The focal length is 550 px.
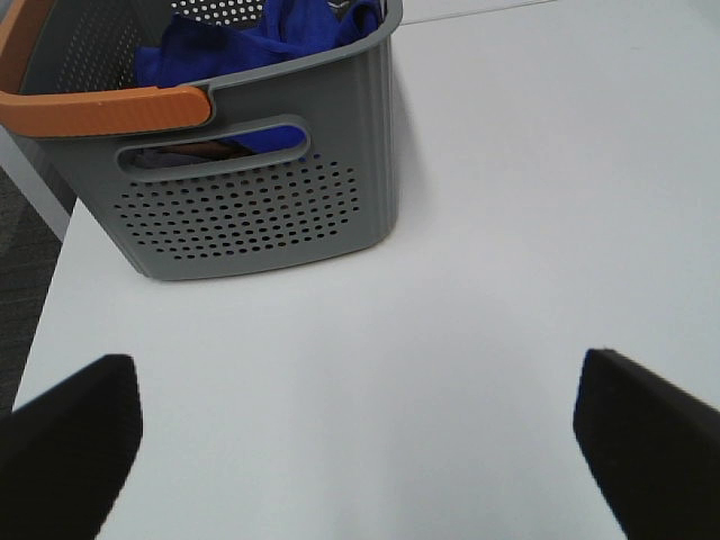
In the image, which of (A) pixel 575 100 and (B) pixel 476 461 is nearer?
(B) pixel 476 461

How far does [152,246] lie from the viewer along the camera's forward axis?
423 mm

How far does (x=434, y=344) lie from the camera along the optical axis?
0.405 m

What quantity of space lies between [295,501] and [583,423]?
0.888ft

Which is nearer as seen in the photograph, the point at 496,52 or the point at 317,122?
the point at 317,122

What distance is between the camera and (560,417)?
1.187 feet

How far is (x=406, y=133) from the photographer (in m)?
0.559

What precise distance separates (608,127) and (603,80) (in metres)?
0.077

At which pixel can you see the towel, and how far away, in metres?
(243, 34), 0.491 metres

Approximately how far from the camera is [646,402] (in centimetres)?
9.6

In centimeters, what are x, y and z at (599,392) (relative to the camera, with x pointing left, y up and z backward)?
(-4.8, -2.9, -11.2)

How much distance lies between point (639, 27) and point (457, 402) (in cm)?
50.4

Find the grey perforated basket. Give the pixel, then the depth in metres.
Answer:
(259, 214), 0.402 metres

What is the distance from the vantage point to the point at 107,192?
14.80 inches

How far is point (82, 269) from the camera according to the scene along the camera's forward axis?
48.7cm

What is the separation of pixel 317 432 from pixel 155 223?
18.6 cm

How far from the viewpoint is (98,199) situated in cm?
38.3

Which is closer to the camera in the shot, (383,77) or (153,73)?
(383,77)

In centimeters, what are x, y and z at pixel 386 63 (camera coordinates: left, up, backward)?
(-1.8, 11.3, -34.7)
